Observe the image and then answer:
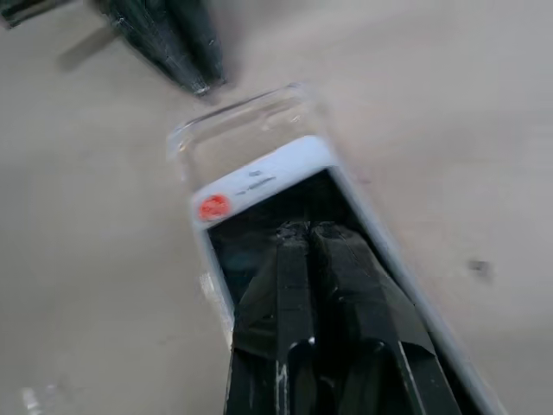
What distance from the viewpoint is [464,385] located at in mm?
92

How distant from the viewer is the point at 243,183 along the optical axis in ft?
0.414

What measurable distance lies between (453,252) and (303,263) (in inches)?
2.48

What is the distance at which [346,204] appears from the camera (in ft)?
0.386

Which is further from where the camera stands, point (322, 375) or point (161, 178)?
point (161, 178)

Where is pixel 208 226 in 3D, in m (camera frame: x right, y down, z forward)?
(-0.023, 0.007, 0.123)

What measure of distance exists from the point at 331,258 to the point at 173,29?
0.413 ft

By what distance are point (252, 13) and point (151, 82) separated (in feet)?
0.183

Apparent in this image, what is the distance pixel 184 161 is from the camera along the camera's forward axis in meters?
0.139

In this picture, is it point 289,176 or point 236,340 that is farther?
point 289,176

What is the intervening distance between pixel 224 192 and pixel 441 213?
0.248 feet

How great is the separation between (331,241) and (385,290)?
1.8 centimetres

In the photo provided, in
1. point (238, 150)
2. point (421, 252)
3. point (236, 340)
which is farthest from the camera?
point (238, 150)

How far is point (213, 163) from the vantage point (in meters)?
0.138

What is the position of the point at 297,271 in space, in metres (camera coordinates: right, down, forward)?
(0.005, 0.013, 0.068)

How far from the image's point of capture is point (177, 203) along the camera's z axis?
5.29 inches

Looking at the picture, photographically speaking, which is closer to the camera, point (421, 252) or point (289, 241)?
point (289, 241)

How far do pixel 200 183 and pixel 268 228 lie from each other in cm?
3.7

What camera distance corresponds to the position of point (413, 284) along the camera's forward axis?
0.106 meters

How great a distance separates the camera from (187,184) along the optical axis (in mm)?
136

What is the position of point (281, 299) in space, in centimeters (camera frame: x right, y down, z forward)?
(0.2, 1.7, 6.2)

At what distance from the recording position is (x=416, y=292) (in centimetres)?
10.5

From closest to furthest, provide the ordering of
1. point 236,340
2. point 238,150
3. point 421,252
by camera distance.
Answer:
1. point 236,340
2. point 421,252
3. point 238,150
